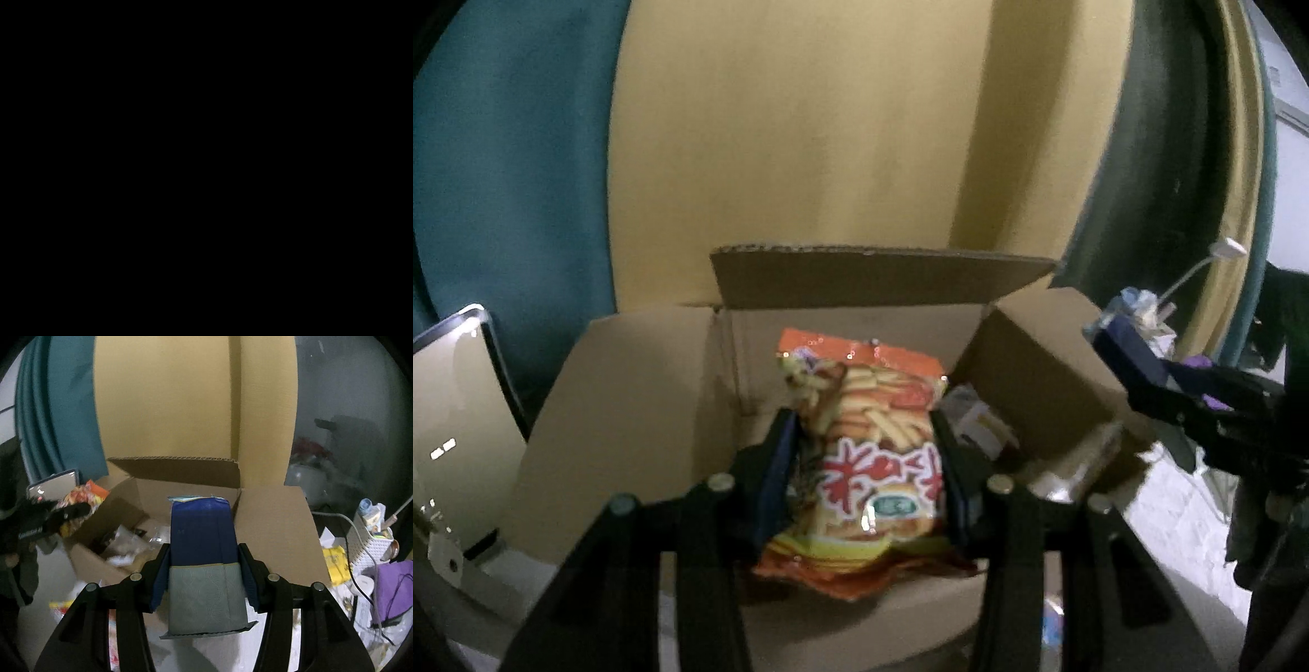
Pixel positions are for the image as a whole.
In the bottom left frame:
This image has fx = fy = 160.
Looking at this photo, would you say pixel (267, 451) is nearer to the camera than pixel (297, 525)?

no

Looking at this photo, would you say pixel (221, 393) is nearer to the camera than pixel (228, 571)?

no

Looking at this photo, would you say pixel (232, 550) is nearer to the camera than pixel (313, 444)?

yes

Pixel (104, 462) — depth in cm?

41.2

